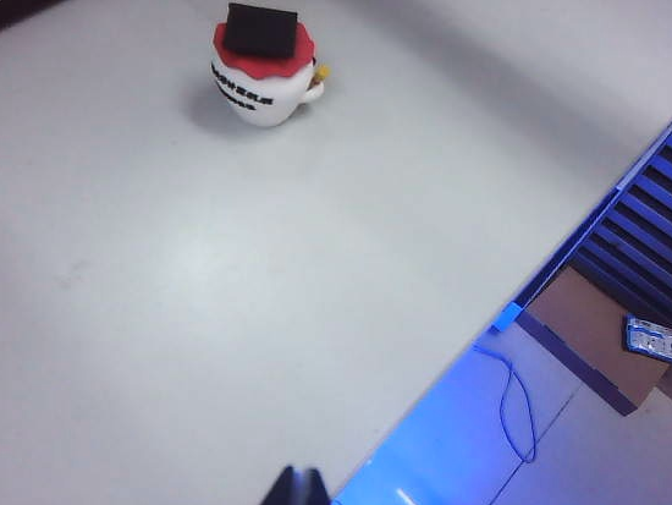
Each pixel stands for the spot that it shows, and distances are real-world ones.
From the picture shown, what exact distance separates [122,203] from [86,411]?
0.105 metres

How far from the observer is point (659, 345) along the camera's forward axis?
1.128 m

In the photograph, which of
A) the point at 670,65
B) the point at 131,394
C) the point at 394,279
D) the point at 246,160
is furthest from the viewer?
the point at 670,65

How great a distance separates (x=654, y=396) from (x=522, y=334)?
287mm

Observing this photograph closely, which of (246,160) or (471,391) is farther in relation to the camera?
(471,391)

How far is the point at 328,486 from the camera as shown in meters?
0.216

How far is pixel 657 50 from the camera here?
1.356 feet

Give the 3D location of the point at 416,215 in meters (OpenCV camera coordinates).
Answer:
(0.043, -0.020, 0.297)

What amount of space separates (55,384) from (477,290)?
19.2 cm

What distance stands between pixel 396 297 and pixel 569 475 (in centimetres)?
93.3

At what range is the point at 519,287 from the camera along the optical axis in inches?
11.00

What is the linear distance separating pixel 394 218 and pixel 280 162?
71 millimetres

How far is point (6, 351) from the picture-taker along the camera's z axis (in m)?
0.233

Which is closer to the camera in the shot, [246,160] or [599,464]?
[246,160]

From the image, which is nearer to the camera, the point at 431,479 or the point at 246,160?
the point at 246,160

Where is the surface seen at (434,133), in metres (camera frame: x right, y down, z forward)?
(0.060, -0.072, 0.335)

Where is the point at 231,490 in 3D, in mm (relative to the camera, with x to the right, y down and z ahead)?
(-39, 90, 212)

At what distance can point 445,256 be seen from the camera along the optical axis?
284mm

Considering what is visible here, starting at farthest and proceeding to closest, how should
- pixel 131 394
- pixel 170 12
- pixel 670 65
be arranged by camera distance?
pixel 670 65 → pixel 170 12 → pixel 131 394

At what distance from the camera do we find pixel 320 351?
0.247m

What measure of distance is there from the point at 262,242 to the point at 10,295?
0.111 meters

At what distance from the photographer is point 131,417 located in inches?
8.79

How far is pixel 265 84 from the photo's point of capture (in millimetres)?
287
